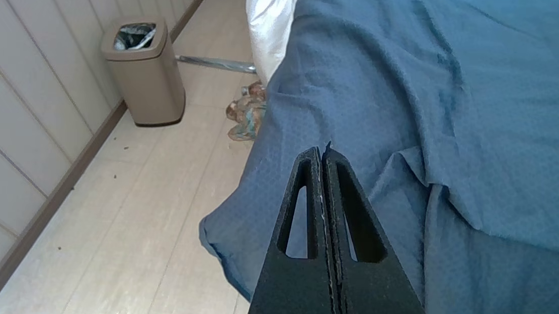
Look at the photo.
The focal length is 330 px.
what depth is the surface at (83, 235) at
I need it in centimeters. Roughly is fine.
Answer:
103 cm
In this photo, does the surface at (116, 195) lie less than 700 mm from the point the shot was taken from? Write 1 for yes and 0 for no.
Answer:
0
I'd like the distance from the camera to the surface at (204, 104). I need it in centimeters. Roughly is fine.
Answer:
144 cm
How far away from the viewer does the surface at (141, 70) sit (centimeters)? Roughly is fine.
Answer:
113 cm
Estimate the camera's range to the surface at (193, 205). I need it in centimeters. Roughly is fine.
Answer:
109 cm
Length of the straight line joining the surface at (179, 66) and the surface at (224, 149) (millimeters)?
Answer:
645 mm
